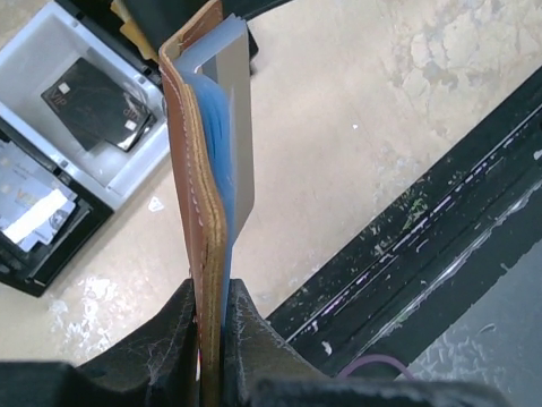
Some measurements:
i need the depth for the point at (493, 352)
(in cm) Format: JSON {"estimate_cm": 52.0}
the point at (200, 86) vs the point at (342, 116), which is further away
Format: JSON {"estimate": "point at (342, 116)"}
Can you tell me whether the point at (35, 194) or the point at (186, 299) is closer to the camera? Format: JSON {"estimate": "point at (186, 299)"}
